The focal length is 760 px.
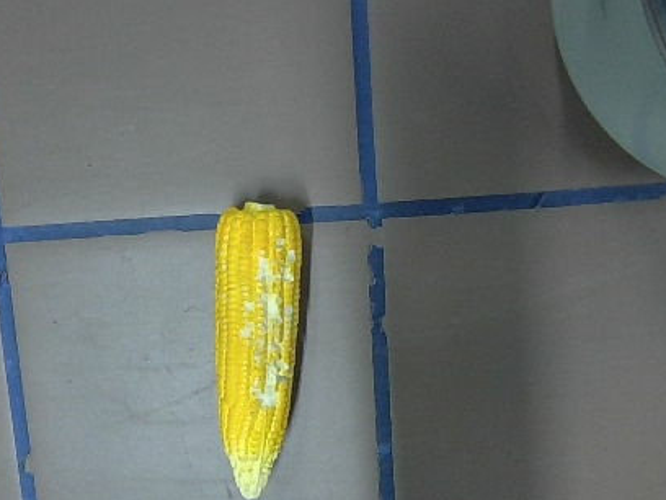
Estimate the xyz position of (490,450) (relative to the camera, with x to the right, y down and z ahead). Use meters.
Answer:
(0.103, 0.130, 0.490)

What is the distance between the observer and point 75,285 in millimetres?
476

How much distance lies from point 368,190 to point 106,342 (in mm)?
194

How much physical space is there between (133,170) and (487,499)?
0.312 m

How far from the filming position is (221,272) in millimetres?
439

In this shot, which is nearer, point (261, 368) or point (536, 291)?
point (261, 368)

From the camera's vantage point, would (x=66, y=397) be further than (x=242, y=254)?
Yes

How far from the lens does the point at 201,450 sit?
1.605 feet

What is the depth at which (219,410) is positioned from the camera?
1.593 feet

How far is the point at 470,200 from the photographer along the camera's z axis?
0.472m

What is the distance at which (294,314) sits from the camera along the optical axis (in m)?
0.445

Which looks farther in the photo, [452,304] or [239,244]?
[452,304]

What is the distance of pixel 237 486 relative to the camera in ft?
1.613

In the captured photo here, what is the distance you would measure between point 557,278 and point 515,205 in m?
0.054

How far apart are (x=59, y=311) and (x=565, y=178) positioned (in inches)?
12.91

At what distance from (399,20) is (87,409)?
12.36 inches

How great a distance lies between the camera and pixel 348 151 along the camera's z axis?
0.468 m

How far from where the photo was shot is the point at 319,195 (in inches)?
18.53

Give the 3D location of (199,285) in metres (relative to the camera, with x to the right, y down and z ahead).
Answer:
(-0.085, 0.022, 0.477)

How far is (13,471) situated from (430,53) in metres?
0.380

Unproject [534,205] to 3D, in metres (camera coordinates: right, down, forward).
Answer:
(0.124, -0.027, 0.472)
